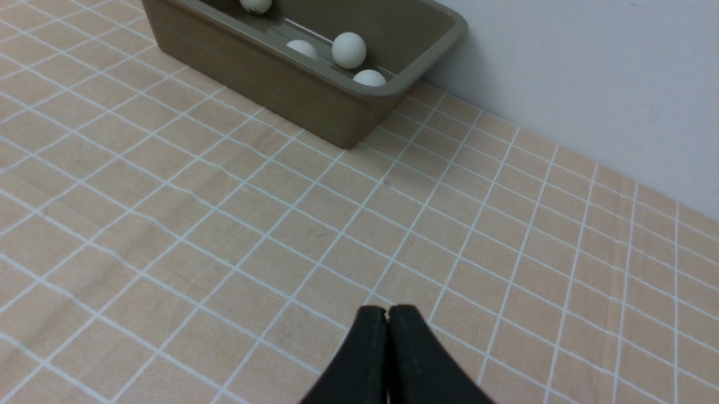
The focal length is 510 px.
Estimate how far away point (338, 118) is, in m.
0.467
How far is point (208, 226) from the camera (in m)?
0.398
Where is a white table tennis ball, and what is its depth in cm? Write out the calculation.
Location: (348, 45)
Edges: (348, 32), (348, 69)
Apparent size = 69 - 32 = 37 px
Actual size ≈ 4.1 cm
Depth = focal length · actual size / apparent size = 510 · 4.1 / 37 = 56.5 cm
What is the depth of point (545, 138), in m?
0.609
